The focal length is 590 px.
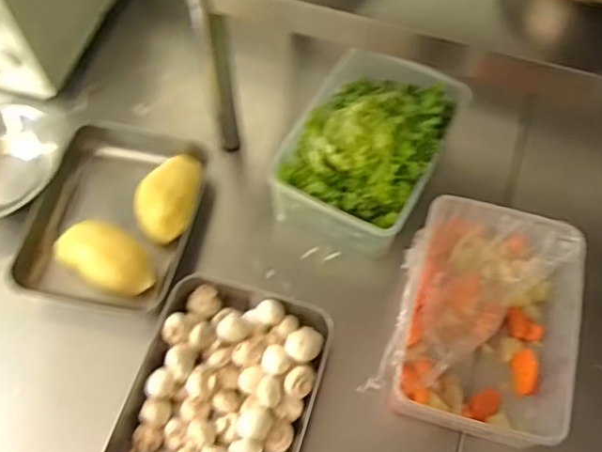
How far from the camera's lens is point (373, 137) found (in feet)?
2.525

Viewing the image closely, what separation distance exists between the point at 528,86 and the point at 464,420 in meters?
0.469

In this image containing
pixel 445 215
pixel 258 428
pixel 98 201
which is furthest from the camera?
pixel 98 201

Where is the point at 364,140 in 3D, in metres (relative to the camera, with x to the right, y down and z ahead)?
(0.083, -0.111, 0.769)

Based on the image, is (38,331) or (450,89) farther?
(38,331)

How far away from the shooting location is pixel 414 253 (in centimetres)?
69.8

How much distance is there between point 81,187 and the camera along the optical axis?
83.0cm

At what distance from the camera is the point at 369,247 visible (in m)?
0.744

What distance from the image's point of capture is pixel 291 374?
651 millimetres

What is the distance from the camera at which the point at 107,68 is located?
96.7 cm

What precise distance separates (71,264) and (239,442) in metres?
0.305

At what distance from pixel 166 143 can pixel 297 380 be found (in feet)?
1.536

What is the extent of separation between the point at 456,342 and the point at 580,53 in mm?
341

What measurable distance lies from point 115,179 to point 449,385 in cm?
55.6

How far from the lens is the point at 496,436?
63.4cm

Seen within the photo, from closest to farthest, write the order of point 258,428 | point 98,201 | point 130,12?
1. point 258,428
2. point 98,201
3. point 130,12

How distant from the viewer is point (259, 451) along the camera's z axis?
640 mm

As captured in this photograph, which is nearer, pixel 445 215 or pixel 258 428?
pixel 258 428

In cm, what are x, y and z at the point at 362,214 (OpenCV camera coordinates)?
(7.8, -1.4, 74.6)

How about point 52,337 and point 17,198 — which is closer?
point 17,198

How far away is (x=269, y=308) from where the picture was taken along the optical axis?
2.297 feet

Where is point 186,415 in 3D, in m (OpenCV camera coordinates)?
(-0.127, 0.211, 0.660)

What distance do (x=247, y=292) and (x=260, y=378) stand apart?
0.120m
